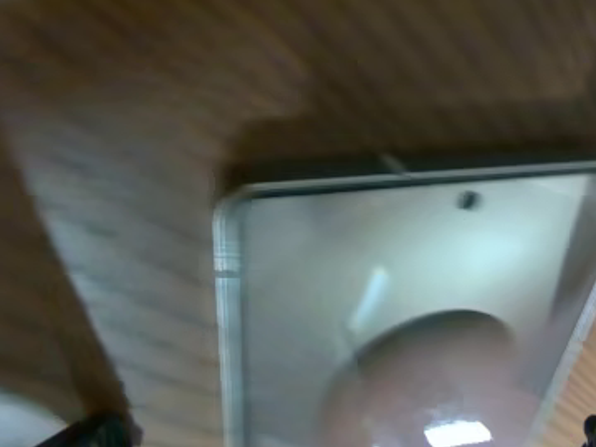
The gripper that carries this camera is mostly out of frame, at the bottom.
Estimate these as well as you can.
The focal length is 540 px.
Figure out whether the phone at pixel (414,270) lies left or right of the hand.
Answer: right
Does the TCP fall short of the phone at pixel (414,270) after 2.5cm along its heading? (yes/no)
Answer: no
